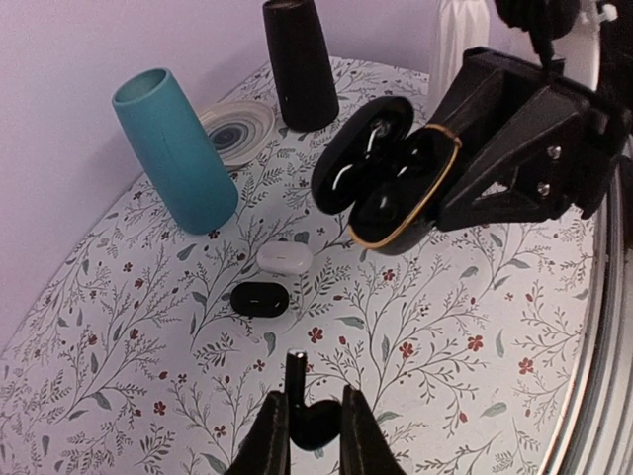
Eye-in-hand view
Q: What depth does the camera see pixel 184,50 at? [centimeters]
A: 52.7
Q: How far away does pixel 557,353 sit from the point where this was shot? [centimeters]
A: 28.0
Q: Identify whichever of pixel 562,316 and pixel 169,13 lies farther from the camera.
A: pixel 169,13
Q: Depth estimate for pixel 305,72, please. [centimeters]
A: 45.0
